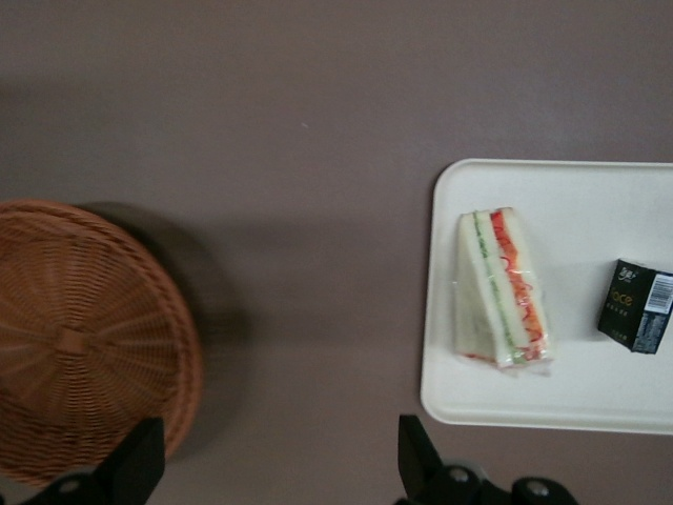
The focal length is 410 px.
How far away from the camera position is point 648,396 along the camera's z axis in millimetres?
408

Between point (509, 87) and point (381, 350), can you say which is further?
point (381, 350)

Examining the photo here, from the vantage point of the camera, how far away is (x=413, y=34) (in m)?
0.361

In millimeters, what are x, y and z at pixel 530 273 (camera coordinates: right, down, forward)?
(157, 13, 334)

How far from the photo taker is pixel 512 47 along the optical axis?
35.8 cm

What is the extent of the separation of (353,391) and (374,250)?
0.151 metres

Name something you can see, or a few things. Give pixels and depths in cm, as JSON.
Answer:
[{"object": "sandwich", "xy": [502, 287], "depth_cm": 33.3}, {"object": "basket", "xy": [74, 337], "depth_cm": 41.6}, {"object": "tray", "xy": [568, 395], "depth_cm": 41.3}]

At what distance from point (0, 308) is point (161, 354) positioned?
0.562 feet

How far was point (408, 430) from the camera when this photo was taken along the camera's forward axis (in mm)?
133

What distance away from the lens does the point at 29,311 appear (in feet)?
1.357

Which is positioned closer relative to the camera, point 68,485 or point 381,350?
point 68,485

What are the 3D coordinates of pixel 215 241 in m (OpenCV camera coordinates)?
(-0.124, -0.016, 0.405)

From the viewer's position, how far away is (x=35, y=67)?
0.385 meters

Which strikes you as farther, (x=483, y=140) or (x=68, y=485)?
(x=483, y=140)

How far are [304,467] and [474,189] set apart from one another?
0.344 m

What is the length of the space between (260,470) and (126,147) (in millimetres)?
367

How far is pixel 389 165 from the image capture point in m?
0.383

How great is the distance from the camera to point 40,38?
38.0 centimetres
